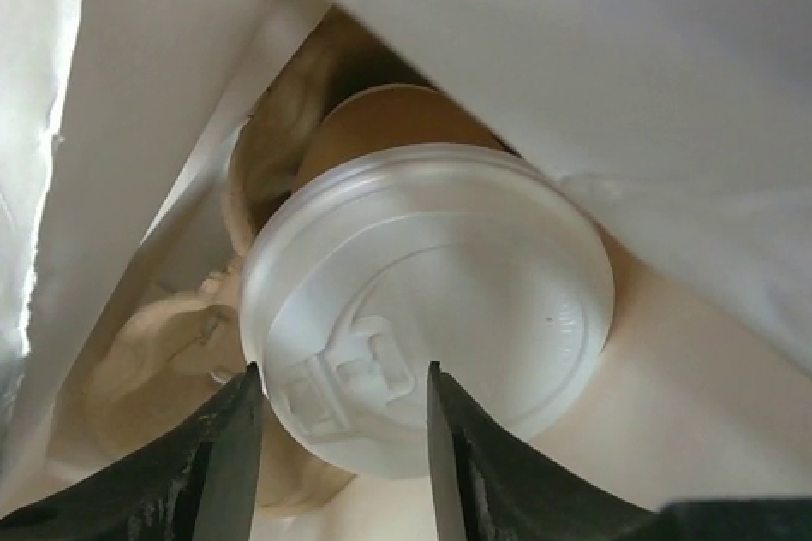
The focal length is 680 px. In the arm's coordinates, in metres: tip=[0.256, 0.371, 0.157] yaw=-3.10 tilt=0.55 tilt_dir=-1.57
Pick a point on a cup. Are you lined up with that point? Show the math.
Cup: at (427, 310)
Going straight down, the gripper lands at: (344, 369)
Error right in the picture ≈ 0.019 m
Error up in the picture ≈ 0.014 m
Picture right, in the arm's axes = (cos(yaw), sin(yaw)) = (cos(-3.10), sin(-3.10)) = (-0.999, -0.042)
Picture up, in the arm's axes = (-sin(yaw), cos(yaw)) = (0.042, -0.999)
Move = error right * picture right + error up * picture up = 0.019 * (-0.999, -0.042) + 0.014 * (0.042, -0.999) = (-0.018, -0.015) m
Target = tip + move = (0.256, 0.371) + (-0.018, -0.015) = (0.238, 0.356) m
Length of the move = sqrt((-0.018)^2 + (-0.015)^2) = 0.023 m
Lined up (within 0.02 m)? 0.023 >= 0.02, so no
